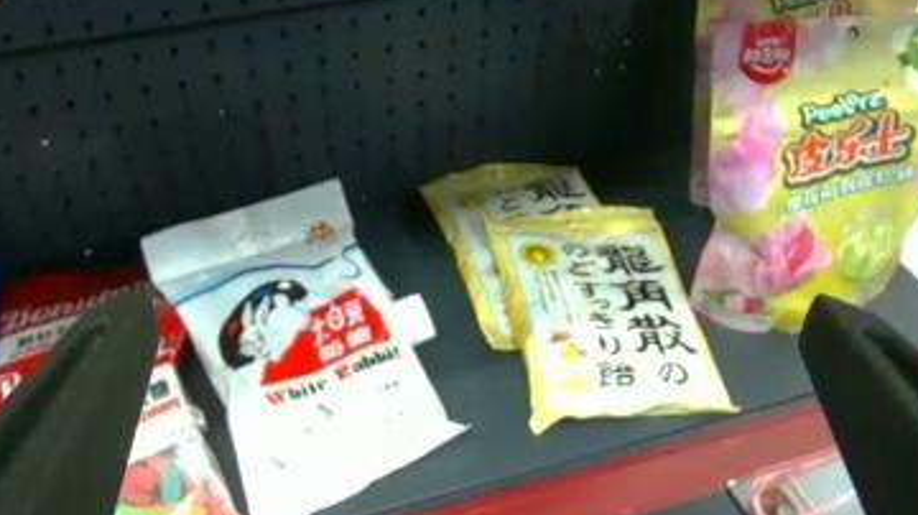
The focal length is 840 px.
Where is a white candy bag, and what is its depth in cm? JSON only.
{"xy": [297, 319], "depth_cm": 52.6}
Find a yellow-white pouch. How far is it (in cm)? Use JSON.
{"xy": [608, 330], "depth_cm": 54.7}
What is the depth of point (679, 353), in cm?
54.4
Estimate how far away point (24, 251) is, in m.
0.612
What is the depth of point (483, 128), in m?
0.665
